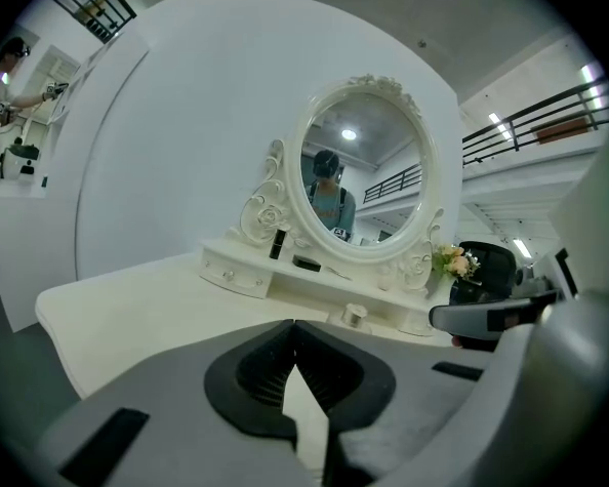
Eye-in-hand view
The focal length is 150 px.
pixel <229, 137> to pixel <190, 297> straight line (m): 0.48
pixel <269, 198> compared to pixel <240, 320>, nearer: pixel <240, 320>
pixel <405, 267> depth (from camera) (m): 0.47
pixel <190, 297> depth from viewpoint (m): 0.25
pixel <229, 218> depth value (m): 0.44
